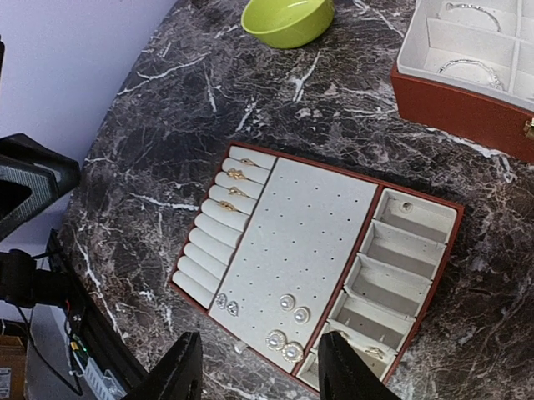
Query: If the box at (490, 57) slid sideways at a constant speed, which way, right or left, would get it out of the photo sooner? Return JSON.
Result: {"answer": "right"}
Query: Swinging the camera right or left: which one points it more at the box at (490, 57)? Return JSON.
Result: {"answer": "right"}
